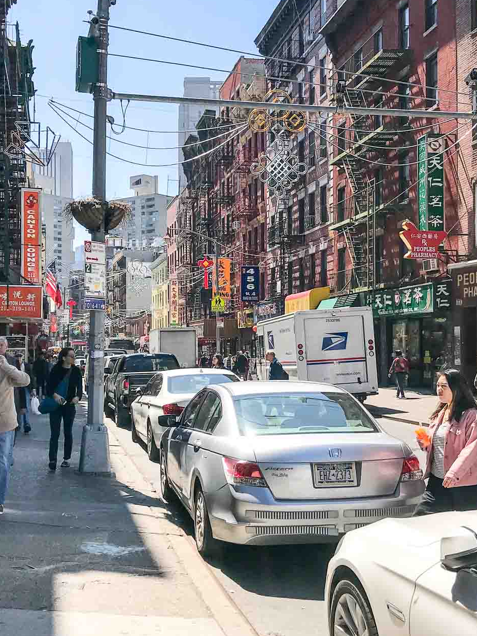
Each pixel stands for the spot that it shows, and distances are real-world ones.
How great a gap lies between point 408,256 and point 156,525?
22.1 m

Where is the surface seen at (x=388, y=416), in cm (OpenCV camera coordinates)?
(406, 266, 2499)

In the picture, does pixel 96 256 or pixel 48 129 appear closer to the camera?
pixel 96 256

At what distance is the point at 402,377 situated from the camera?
102 ft

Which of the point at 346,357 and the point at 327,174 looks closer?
the point at 346,357

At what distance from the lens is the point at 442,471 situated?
6.74 meters

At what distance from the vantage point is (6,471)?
30.9ft

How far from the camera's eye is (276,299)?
54777 millimetres

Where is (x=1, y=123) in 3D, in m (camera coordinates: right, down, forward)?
(-8.88, -7.30, 34.32)

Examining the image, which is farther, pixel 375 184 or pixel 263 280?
pixel 263 280

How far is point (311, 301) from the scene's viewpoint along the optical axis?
4536 cm

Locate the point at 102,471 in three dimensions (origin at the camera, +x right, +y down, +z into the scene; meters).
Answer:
(-1.84, 2.08, 12.60)

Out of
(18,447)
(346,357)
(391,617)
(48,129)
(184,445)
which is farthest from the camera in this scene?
(48,129)

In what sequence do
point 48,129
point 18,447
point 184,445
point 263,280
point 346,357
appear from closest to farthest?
1. point 184,445
2. point 18,447
3. point 346,357
4. point 48,129
5. point 263,280

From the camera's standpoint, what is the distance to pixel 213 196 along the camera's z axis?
71.9 meters

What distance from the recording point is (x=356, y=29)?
4122 centimetres

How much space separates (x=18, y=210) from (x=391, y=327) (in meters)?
16.6

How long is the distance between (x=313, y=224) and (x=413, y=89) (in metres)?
14.5

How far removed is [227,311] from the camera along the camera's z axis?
66.5m

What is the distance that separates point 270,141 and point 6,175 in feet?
84.9

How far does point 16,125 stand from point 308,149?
701 inches

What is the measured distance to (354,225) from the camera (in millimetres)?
40427

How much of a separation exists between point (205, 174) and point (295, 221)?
1013 inches
